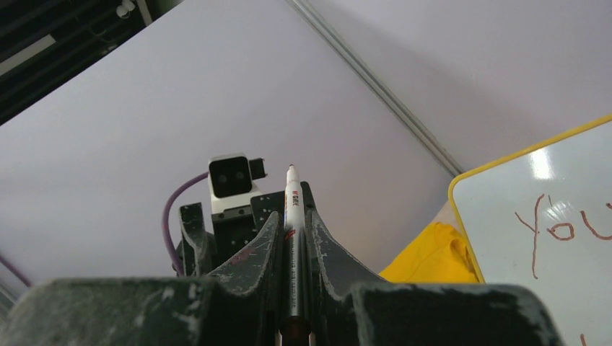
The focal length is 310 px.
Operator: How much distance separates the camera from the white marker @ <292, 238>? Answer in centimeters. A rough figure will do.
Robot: 12 cm from the camera.
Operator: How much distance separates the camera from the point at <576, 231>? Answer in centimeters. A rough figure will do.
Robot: 29 cm from the camera.
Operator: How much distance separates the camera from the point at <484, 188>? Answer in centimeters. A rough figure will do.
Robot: 35 cm from the camera.
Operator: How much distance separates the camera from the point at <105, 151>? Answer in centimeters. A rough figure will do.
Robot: 76 cm from the camera.
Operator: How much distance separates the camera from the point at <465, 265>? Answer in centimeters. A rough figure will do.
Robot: 54 cm from the camera.
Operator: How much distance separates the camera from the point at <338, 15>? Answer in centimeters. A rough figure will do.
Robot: 87 cm from the camera.
